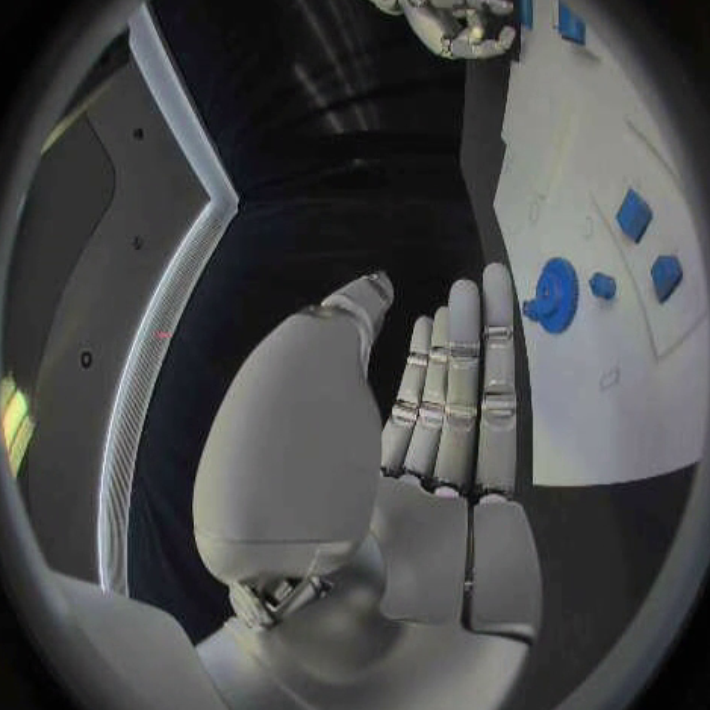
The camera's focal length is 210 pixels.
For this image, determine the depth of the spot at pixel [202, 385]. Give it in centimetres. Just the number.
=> 94.8
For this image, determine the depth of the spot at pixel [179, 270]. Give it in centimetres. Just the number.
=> 115.6
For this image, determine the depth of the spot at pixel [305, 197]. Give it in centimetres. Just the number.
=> 110.9
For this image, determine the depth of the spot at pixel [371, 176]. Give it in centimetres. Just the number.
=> 98.8
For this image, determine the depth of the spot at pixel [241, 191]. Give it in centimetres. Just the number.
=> 132.5
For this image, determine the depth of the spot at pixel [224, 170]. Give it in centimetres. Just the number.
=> 118.3
